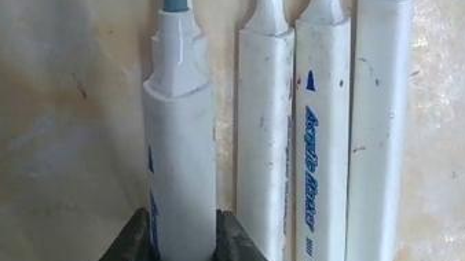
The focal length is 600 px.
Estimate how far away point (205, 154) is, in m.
0.12
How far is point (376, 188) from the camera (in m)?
0.15
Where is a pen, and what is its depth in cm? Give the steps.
Position in the image: (384, 2)
Opposite edges: (353, 114), (404, 118)
Apparent span = √((404 − 353)² + (118 − 114)²) = 51 px
Actual span ≈ 1.2 cm
Distance = focal length × actual span / apparent span = 600 × 1.2 / 51 = 14.1 cm
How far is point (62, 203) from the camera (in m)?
0.15
